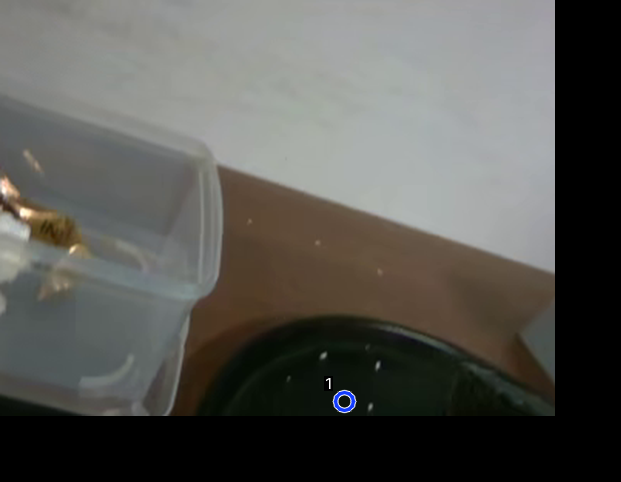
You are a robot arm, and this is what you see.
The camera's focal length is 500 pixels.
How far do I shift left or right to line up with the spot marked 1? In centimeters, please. Right 9.8 cm
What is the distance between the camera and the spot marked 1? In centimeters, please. 35.3 cm
